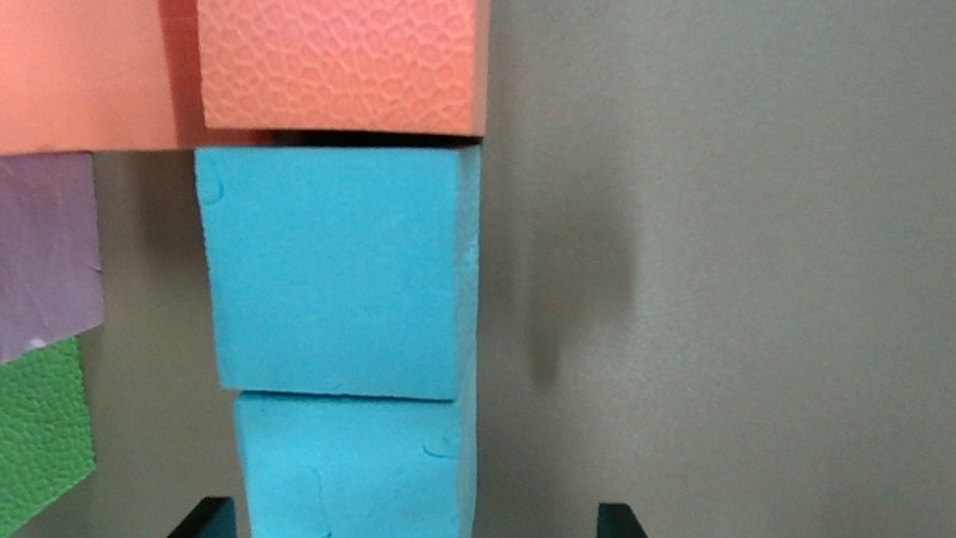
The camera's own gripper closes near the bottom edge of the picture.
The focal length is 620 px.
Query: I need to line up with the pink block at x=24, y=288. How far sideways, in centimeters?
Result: 11.8 cm left
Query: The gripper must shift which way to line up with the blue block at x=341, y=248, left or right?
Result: left
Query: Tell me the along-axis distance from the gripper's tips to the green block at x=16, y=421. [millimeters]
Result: 32 mm
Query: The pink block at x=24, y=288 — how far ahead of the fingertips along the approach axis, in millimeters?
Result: 21 mm
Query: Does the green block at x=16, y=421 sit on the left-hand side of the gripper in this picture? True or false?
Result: true
